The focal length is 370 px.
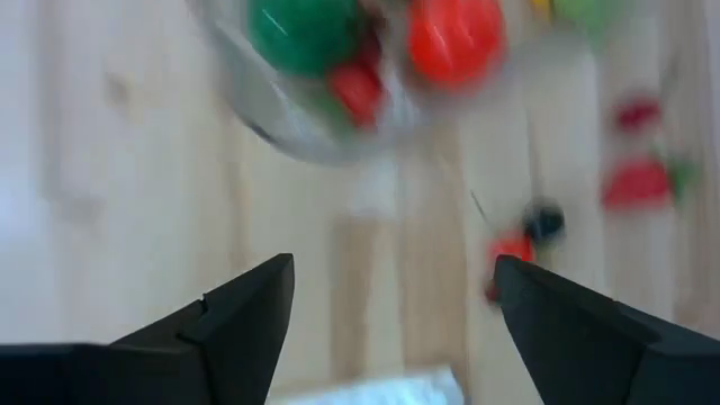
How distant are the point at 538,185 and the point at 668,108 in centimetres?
10.1

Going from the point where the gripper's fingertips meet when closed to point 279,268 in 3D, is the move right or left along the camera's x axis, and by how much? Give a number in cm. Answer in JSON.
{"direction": "left", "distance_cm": 3.1}

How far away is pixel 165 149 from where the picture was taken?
8.90 inches

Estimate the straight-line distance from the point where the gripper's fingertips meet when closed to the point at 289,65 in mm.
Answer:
125

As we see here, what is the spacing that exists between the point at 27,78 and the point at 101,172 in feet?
0.24

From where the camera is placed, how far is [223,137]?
0.745ft

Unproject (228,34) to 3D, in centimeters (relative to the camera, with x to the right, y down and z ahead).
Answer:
(-8.4, -10.8, 22.8)

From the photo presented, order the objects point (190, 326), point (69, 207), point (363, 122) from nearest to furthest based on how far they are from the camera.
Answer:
point (190, 326) < point (363, 122) < point (69, 207)

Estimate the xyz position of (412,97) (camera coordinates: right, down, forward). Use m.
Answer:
(0.031, -0.069, 0.230)

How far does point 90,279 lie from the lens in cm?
22.4

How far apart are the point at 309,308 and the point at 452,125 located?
14.7 cm

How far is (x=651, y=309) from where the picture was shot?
23.4cm

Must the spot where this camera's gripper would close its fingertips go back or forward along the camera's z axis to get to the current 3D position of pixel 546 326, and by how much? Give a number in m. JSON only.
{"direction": "back", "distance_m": 0.028}

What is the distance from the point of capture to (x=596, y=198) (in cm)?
23.3

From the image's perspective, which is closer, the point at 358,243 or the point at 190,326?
the point at 190,326

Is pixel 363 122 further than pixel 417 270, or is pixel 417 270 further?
pixel 417 270

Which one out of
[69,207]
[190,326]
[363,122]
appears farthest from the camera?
[69,207]

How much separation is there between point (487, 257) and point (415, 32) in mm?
142

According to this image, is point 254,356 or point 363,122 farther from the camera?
point 363,122

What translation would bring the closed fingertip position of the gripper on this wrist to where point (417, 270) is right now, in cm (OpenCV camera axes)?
(2.5, 2.2, 12.1)

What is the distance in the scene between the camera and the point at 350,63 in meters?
0.19

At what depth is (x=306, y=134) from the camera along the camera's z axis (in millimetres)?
228

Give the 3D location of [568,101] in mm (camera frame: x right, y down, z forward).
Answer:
(133, -67, 233)

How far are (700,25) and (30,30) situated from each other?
0.43 m

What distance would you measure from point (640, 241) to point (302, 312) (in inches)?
8.76

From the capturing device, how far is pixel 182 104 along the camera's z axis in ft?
0.74

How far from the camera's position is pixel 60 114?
8.82 inches
